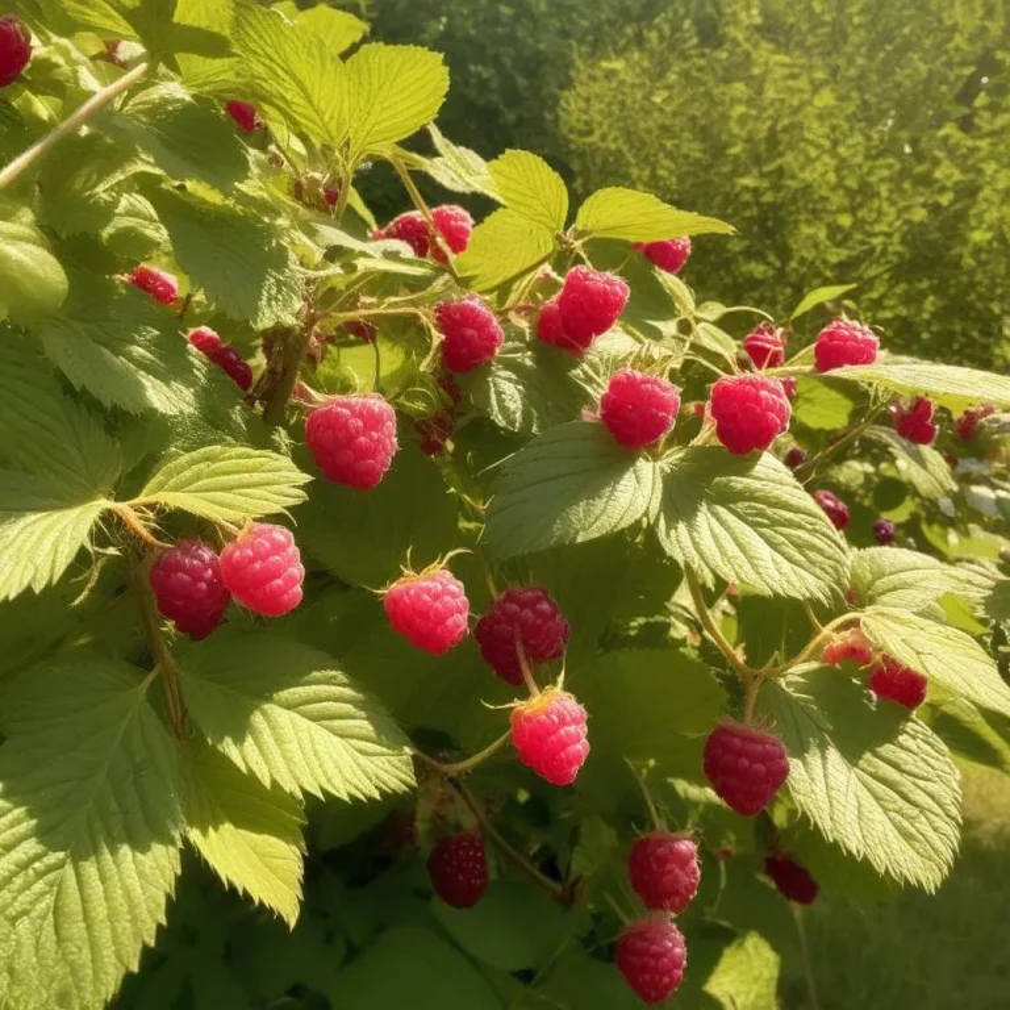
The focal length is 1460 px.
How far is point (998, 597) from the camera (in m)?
0.434
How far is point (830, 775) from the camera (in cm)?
35.7
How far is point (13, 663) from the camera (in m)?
0.324
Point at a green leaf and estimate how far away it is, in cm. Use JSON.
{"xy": [295, 718], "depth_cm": 31.4}
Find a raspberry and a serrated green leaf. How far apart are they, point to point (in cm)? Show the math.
Raspberry: at (521, 626), depth: about 34.6 cm
Serrated green leaf: at (748, 525), depth: about 35.0 cm
Offset across the image: about 6.0 cm
Depth offset = 35.0 - 34.6 = 0.4 cm
Straight-line distance = sqrt(offset across the image^2 + depth offset^2) = sqrt(6.0^2 + 0.4^2) = 6.0 cm
